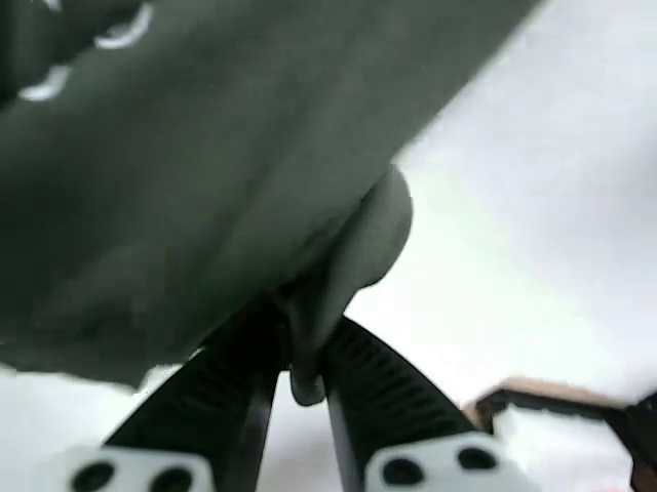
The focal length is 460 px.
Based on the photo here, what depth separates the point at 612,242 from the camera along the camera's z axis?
157 millimetres

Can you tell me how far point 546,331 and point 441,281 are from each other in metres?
0.049

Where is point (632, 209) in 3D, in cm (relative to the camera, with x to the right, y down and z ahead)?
(9.9, -1.2, 15.1)

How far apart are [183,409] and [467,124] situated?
10.6 cm

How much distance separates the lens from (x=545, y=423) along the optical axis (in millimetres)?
189

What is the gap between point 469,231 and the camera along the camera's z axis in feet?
0.501

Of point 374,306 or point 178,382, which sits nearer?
point 178,382

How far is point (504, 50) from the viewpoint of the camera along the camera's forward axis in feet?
0.410

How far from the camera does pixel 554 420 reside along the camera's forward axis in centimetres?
19.2

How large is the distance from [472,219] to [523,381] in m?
0.080

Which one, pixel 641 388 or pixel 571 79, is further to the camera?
pixel 641 388

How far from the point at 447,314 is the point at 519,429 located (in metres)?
0.061

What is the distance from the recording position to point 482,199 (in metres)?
0.147

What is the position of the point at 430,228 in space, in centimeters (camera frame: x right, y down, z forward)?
(3.4, -0.6, 15.1)

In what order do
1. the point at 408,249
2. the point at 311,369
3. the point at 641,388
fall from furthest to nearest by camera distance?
the point at 641,388 > the point at 408,249 > the point at 311,369

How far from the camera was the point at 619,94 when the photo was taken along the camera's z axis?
0.435ft

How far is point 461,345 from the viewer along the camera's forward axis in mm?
177

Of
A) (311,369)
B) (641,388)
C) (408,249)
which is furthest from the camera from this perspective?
(641,388)

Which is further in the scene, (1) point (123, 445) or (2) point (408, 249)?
(2) point (408, 249)

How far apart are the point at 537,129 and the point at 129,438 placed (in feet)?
0.427

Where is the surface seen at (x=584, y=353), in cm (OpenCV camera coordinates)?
(10.0, 4.2, 18.2)

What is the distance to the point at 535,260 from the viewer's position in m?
0.159

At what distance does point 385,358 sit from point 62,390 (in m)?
0.139
